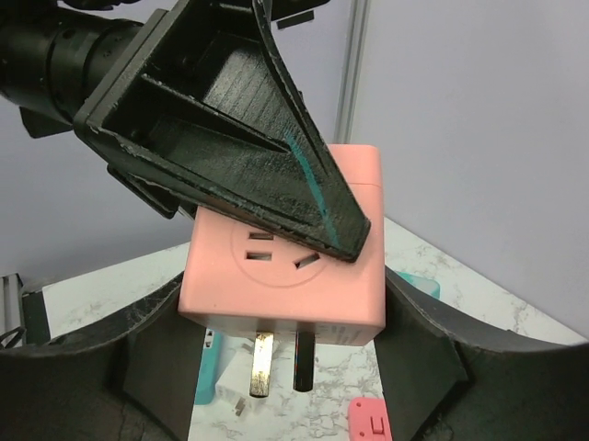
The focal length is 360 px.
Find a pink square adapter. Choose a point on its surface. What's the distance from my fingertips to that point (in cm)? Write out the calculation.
Where the fingertips would meet: at (288, 271), depth ≈ 14.9 cm
Pink square adapter: at (252, 284), depth ≈ 10.4 cm
Forward = object depth - fingertip depth = 10.4 - 14.9 = -4.5 cm
Right of the fingertips ≈ -1.0 cm
Down from the fingertips ≈ -0.2 cm
Total distance = sqrt(forward^2 + right^2 + down^2) = sqrt((-4.5)^2 + (-1.0)^2 + (-0.2)^2) = 4.6 cm
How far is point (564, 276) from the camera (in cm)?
58.4
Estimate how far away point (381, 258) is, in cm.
10.7
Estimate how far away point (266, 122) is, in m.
0.112
